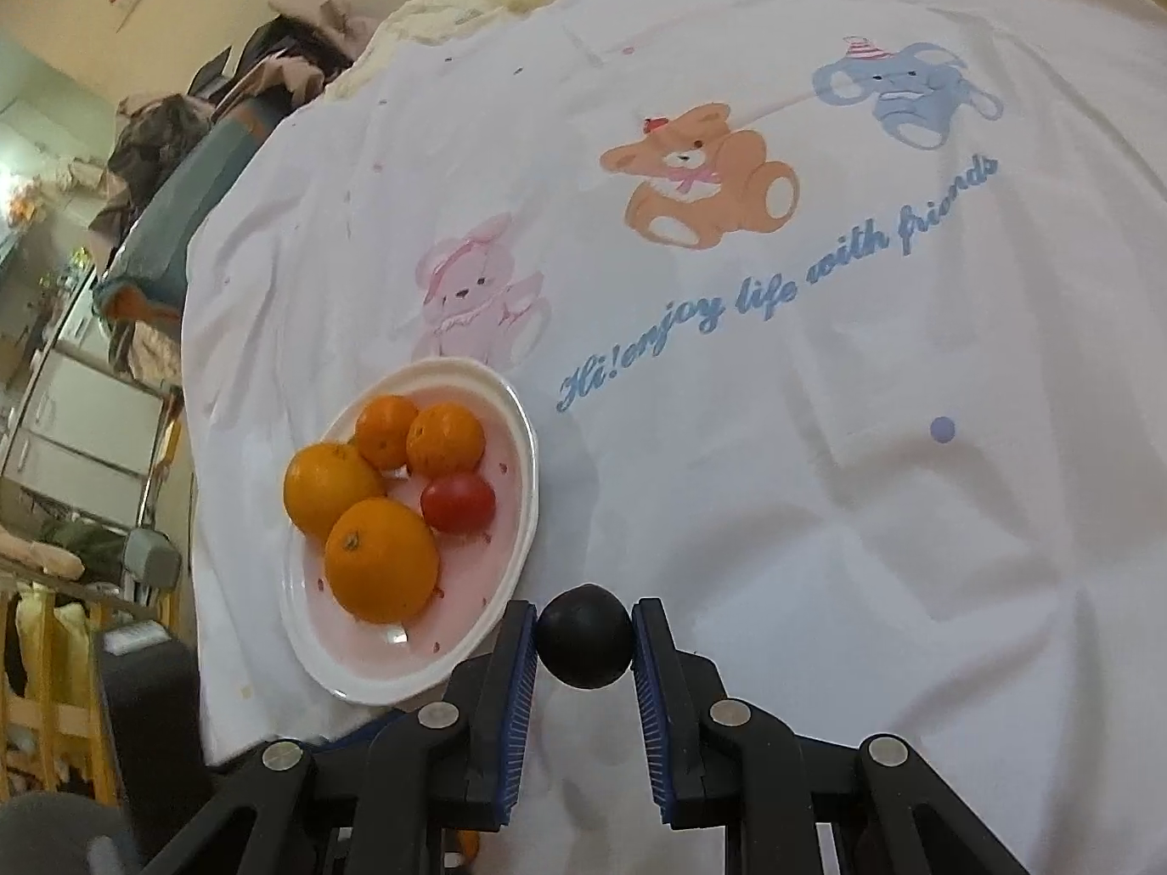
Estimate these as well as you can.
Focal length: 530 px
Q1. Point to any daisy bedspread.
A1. I can't tell, because I don't see any daisy bedspread.

Q2. Measure the width of the dark round fruit @ column 584, row 637 from the image.
A2. 0.023 m

